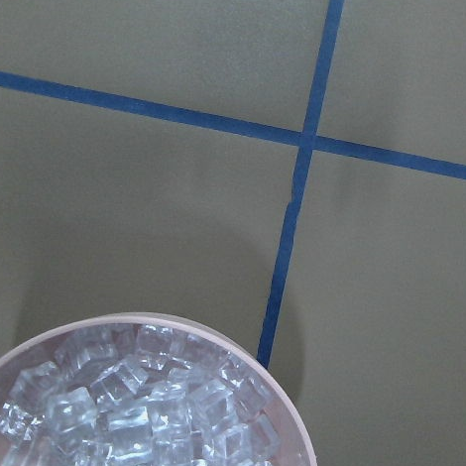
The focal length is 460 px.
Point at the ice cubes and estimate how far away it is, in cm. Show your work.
Position in the image: (138, 410)
Edge pixels: (108, 439), (151, 430)
Size in the image = sqrt((151 - 108)^2 + (439 - 430)^2) = 44 px
Physical size: about 2.4 cm
Distance = focal length * physical size / size in the image = 460 * 2.4 / 44 = 25.1 cm
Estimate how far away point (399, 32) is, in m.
0.321
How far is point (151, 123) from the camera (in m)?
0.320
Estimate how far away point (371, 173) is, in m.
0.329
